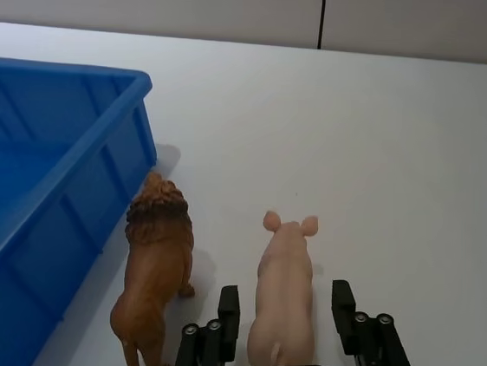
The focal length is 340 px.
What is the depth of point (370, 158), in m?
0.31
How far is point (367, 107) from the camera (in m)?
0.37
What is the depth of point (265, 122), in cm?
34.4
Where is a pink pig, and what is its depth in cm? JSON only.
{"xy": [282, 331], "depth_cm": 15.1}
